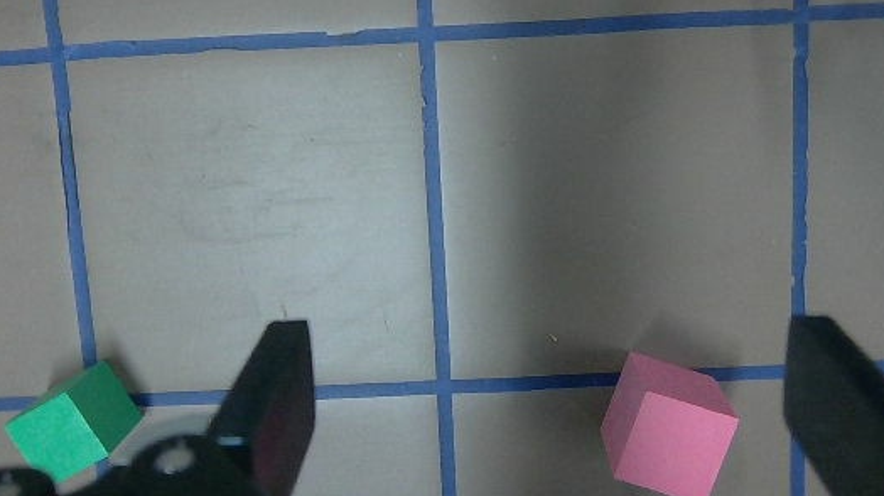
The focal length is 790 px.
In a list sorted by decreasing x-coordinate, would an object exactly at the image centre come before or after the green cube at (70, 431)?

before

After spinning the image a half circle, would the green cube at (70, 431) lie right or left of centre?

right

